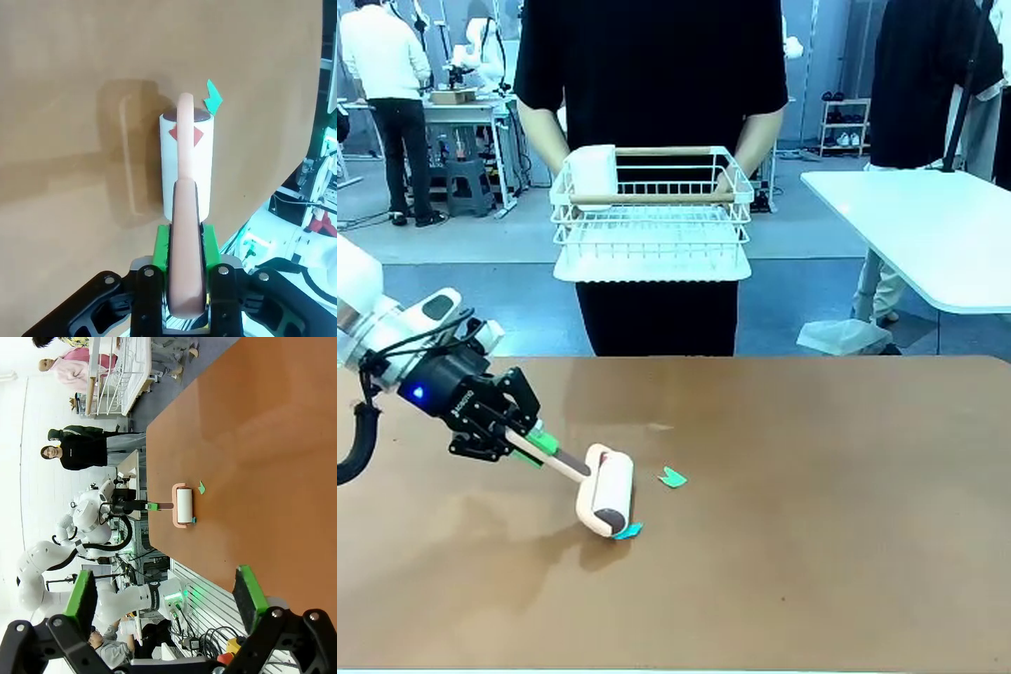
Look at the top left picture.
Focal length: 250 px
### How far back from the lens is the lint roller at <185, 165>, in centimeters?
17.8 cm from the camera.

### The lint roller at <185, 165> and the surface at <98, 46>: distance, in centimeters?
They're about 10.5 cm apart.

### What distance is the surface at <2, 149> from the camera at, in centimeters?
Approximately 13.3 cm.

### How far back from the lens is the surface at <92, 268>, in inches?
I'd estimate 8.5 in.

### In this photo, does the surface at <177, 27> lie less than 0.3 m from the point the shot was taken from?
yes

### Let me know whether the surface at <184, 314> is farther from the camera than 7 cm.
yes

